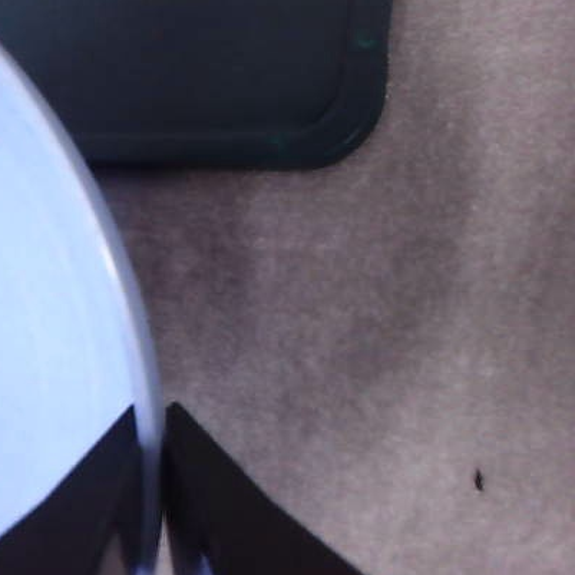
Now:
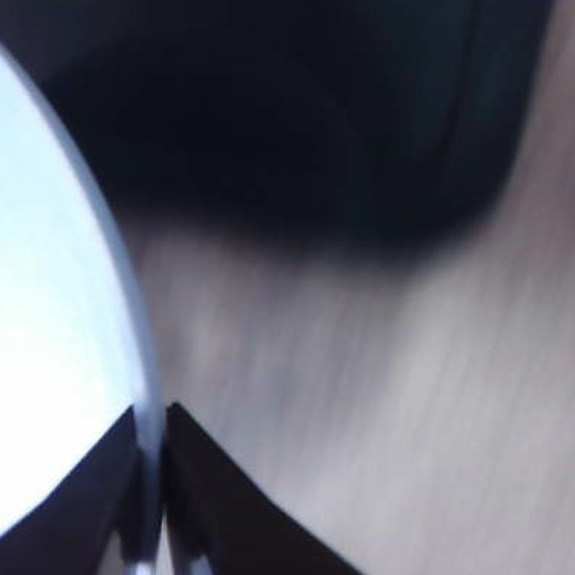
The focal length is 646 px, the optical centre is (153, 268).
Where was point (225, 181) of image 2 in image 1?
[211, 106]
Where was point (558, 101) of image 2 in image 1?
[422, 19]
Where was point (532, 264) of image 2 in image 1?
[418, 119]
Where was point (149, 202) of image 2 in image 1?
[154, 132]
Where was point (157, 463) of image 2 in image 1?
on the gripper
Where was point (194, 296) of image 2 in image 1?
[185, 195]
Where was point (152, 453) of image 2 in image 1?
on the gripper
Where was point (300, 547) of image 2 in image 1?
on the gripper
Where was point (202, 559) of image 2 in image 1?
on the gripper
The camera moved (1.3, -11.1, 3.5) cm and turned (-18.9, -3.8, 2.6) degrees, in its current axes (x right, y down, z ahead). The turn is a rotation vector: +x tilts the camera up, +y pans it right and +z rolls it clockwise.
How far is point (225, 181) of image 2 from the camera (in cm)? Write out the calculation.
Match in image 1: (211, 106)
Lens distortion: small
With the camera's turn undone = (211, 106) rotated by (18.9, 3.8, -2.6) degrees = (253, -158)
Shift in y = -158 - 181 = -339 px
Pixels from centre = -158 - 268 = -426 px
Depth = (focal length * move down - pixels from centre * move ahead) / shift = (646 * (-11.1) - (-426) * 3.5) / (-339) = (-7170.6 - (-1491)) / (-339) = -5679.6 / (-339) = 16.8 cm
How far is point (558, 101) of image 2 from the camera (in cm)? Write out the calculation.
Match in image 1: (422, 19)
Lens distortion: small
With the camera's turn undone = (422, 19) rotated by (18.9, 3.8, -2.6) degrees = (522, -307)
Shift in y = -307 - 101 = -408 px
Pixels from centre = -307 - 268 = -575 px
Depth = (focal length * move down - pixels from centre * move ahead) / shift = (646 * (-11.1) - (-575) * 3.5) / (-408) = (-7170.6 - (-2012.5)) / (-408) = -5158.1 / (-408) = 12.6 cm
